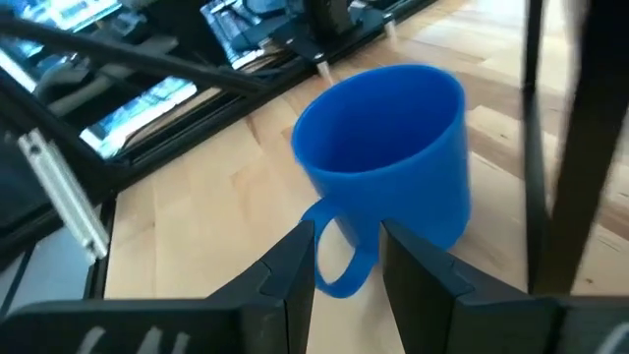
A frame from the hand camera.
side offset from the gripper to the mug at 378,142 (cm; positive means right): 2.7
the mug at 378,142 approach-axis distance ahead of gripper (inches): 4.4
